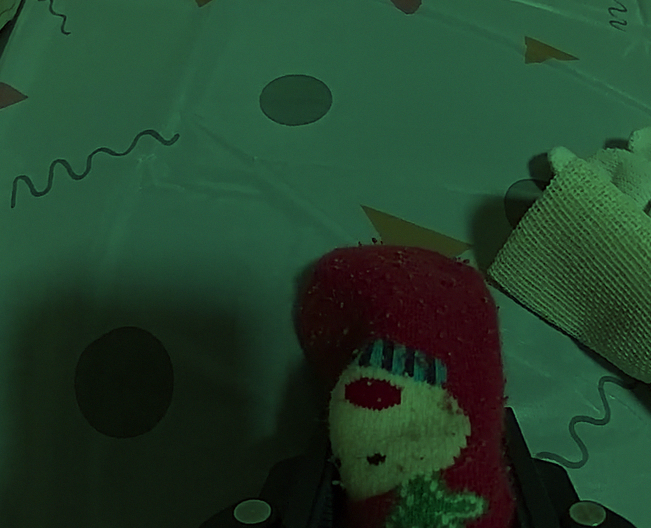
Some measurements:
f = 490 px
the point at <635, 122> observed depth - 19.0 cm
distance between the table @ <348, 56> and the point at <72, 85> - 11.9 cm
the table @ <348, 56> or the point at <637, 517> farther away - the table @ <348, 56>
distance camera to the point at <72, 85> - 17.8 cm
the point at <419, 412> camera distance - 8.8 cm
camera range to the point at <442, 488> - 7.7 cm
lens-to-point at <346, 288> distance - 11.6 cm
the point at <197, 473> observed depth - 11.7 cm
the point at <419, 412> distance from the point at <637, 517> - 9.2 cm
